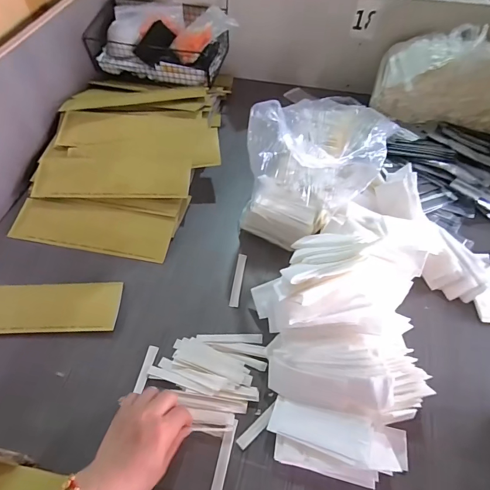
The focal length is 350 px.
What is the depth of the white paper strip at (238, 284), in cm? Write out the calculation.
Edges: (242, 254), (233, 307)
Actual size ≈ 8.4 cm
Apparent size = √((242 - 233)² + (307 - 254)²) = 54 px
Depth = focal length · actual size / apparent size = 350 · 8.4 / 54 = 54.4 cm
